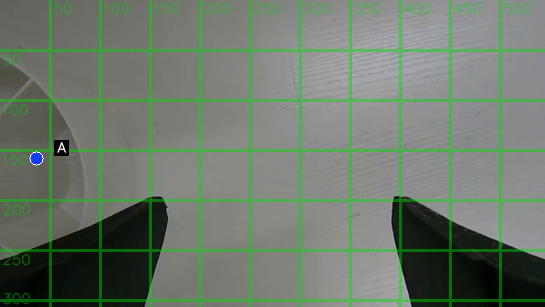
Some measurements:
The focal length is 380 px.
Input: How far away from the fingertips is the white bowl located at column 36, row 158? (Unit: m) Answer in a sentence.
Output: Measured from the fingertips, the white bowl located at column 36, row 158 is 0.167 m away.
